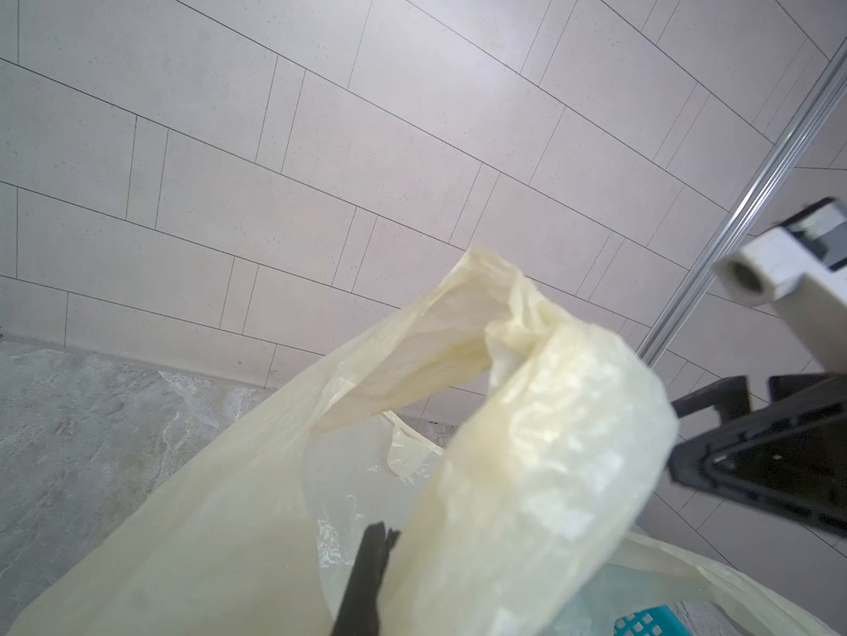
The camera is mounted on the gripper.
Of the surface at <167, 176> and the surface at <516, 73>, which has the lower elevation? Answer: The surface at <167, 176>.
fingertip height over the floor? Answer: 27.3cm.
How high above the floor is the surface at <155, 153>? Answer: 28.4cm.
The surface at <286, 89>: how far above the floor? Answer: 41.6cm.
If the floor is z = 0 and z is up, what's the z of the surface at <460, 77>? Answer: 52.6cm.
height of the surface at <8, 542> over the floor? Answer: 0.0cm.
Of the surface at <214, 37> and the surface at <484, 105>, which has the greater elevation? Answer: The surface at <484, 105>.
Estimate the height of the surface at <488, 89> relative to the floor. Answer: 53.0cm.
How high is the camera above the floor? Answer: 35.0cm.
